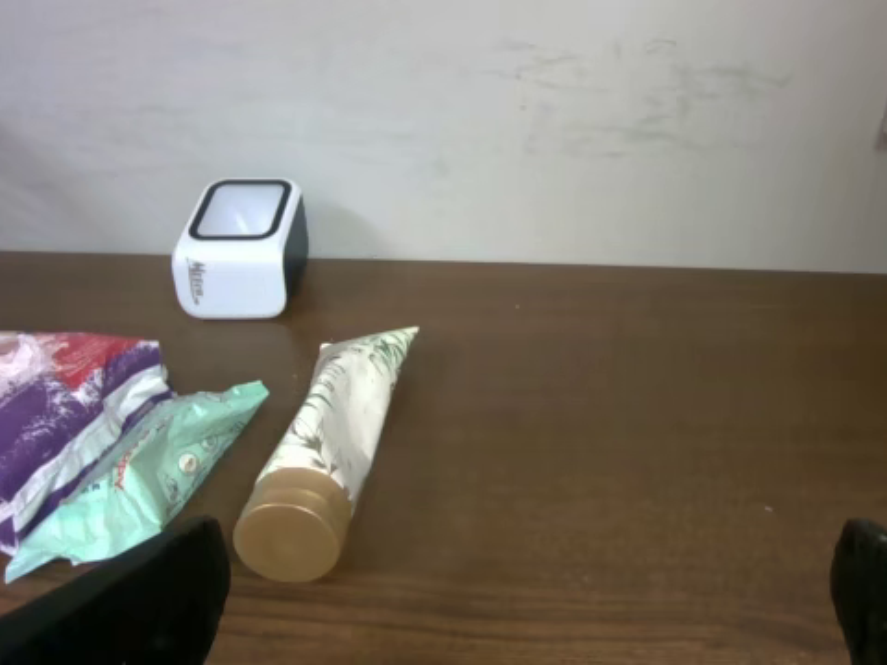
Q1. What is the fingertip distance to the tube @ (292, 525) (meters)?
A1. 0.21

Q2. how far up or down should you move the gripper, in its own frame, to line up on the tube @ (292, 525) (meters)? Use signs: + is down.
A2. 0.12

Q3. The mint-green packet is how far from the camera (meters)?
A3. 0.28

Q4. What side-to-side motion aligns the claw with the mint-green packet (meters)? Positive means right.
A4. -0.19

